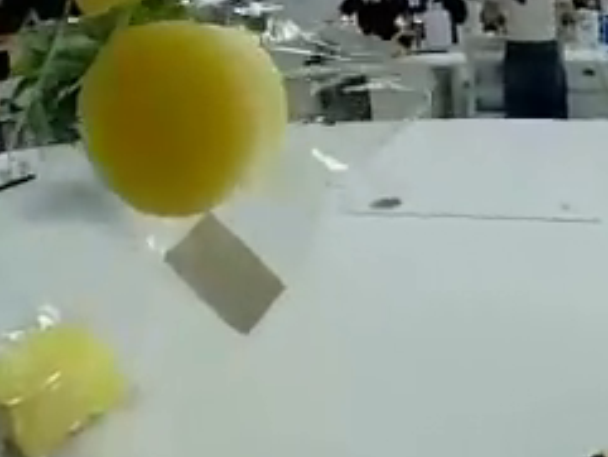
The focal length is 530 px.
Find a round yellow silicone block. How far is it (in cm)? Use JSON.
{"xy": [182, 102], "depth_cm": 18.1}
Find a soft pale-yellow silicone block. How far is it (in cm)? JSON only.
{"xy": [49, 382], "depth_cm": 28.8}
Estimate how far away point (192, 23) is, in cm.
18.4
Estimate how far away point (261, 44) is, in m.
0.19
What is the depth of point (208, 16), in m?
0.19
